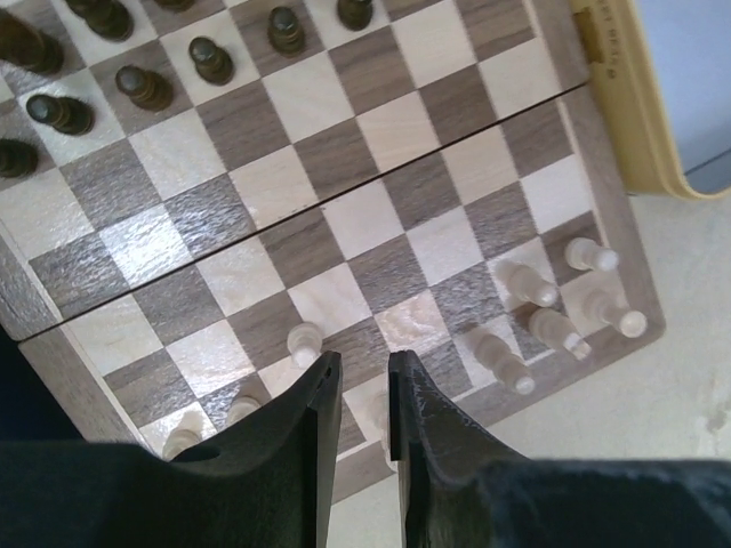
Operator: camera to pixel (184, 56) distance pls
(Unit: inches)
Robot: 8.2 in.
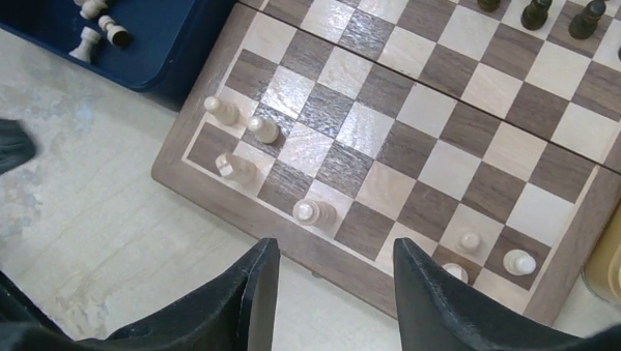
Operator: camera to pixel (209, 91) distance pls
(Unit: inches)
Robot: 13.1 in.
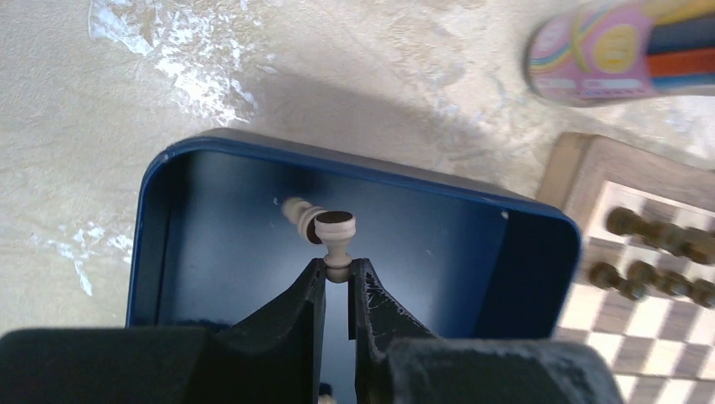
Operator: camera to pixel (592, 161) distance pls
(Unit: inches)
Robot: 7.7 in.
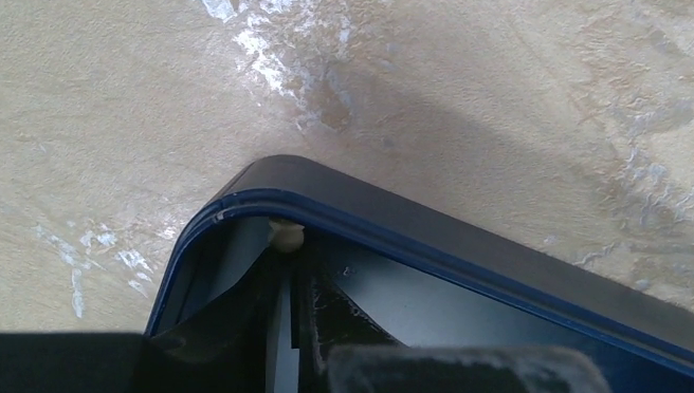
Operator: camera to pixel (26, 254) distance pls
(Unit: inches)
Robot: 5.9 in.
